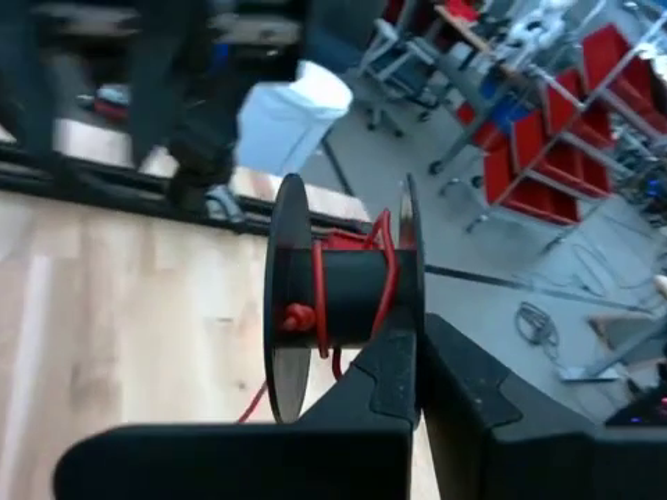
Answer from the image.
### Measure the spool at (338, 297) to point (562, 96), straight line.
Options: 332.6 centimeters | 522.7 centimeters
332.6 centimeters

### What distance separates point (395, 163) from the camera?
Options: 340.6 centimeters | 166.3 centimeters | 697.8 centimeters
340.6 centimeters

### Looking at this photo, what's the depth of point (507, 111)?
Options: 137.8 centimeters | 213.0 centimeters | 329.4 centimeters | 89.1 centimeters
329.4 centimeters

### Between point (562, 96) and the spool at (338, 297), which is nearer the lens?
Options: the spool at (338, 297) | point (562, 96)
the spool at (338, 297)

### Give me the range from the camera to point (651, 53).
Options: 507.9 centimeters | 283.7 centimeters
283.7 centimeters

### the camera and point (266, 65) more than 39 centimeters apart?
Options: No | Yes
No

